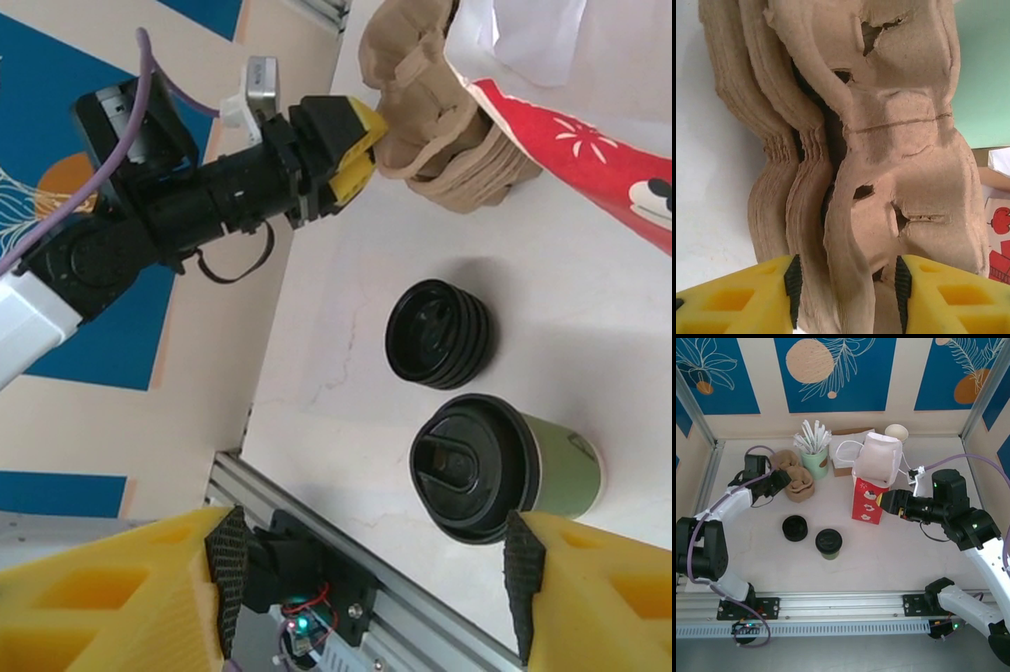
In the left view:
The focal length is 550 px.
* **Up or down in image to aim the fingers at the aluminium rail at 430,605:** Down
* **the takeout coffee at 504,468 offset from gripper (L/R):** Right: 7.2 centimetres
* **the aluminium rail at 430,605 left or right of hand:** Right
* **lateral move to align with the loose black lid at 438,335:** Right: 5.5 centimetres
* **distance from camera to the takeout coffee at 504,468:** 30.1 centimetres
